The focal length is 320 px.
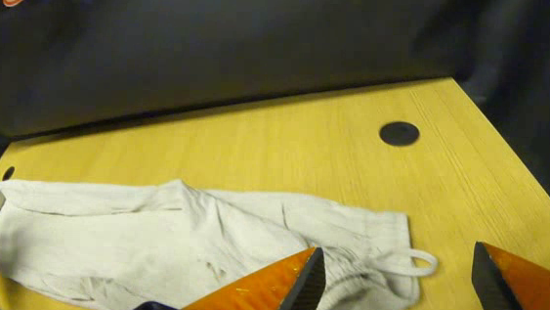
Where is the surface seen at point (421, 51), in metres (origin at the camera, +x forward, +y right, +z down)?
(0.432, 0.226, -0.189)

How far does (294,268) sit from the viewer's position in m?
0.132

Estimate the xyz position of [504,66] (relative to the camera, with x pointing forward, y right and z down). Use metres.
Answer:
(0.446, 0.420, -0.189)

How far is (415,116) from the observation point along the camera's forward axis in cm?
41.6

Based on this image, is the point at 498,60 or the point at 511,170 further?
the point at 498,60

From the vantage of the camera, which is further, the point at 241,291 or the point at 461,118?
the point at 461,118

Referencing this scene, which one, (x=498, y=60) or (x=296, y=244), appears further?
(x=498, y=60)

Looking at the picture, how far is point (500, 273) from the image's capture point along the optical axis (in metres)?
0.091

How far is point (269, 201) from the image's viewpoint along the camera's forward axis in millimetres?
336

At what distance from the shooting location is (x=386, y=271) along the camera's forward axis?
0.242 metres

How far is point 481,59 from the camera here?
448mm

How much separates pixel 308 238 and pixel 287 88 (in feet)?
0.944

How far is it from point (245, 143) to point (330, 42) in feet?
0.670

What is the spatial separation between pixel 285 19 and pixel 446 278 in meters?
0.403

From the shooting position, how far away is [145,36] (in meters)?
0.416

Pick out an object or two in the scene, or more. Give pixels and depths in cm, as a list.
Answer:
- trousers [158, 241]: 32.3 cm

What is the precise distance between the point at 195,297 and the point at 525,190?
1.235 feet

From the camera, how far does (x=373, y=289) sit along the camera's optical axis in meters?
0.228
